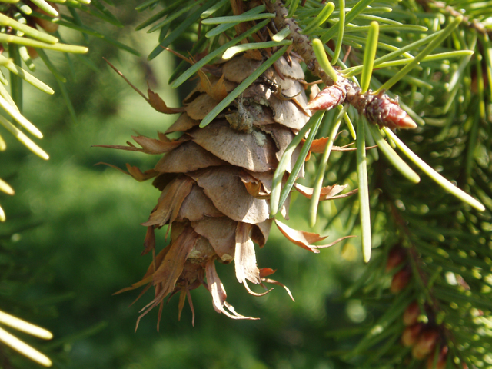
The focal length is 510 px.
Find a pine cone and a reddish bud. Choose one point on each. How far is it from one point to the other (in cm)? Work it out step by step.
Pine cone: at (220, 181), depth ≈ 12.0 cm
Reddish bud: at (388, 113), depth ≈ 10.5 cm
Difference in the image plane ≈ 3.8 cm
Depth difference = 12.0 − 10.5 = 1.5 cm
Distance = √(difference in the image plane² + depth difference²) = √(3.8² + 1.5²) = 4.1 cm
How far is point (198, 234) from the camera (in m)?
0.120
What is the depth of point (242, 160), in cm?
11.7
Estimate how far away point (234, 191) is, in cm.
11.9
